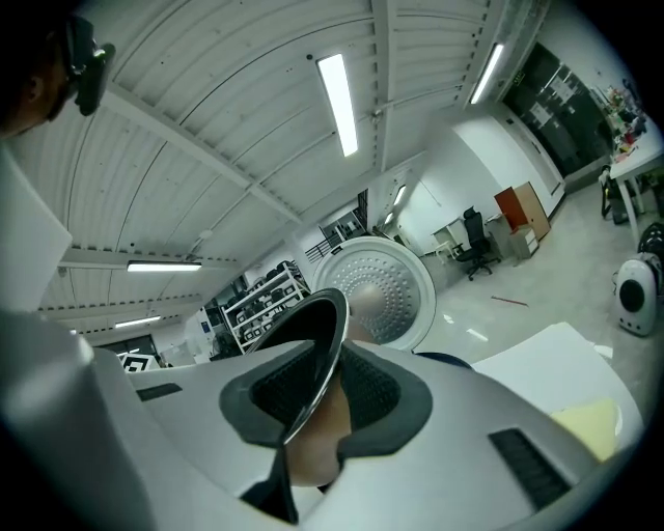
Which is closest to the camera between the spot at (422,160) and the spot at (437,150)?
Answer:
spot at (437,150)
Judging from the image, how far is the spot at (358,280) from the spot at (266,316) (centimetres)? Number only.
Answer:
333
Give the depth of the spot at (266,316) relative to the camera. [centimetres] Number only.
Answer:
312
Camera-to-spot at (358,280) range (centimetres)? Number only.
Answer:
34
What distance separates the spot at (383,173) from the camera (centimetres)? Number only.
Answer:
293
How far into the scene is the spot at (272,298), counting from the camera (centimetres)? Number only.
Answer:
302
